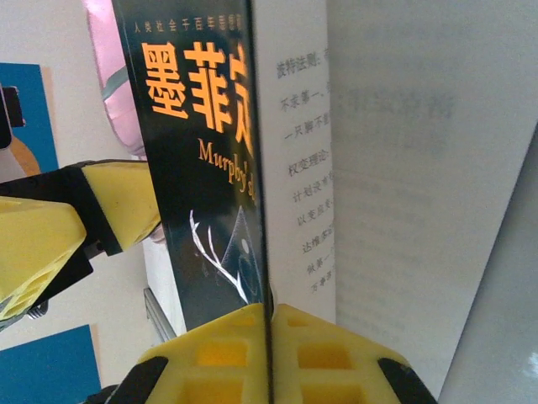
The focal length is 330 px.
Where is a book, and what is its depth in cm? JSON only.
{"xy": [357, 117], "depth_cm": 13.9}
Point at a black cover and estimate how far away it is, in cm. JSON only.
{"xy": [198, 178], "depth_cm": 13.3}
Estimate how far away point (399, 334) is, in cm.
14.1
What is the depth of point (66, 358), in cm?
71.1
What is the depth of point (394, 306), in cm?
14.0
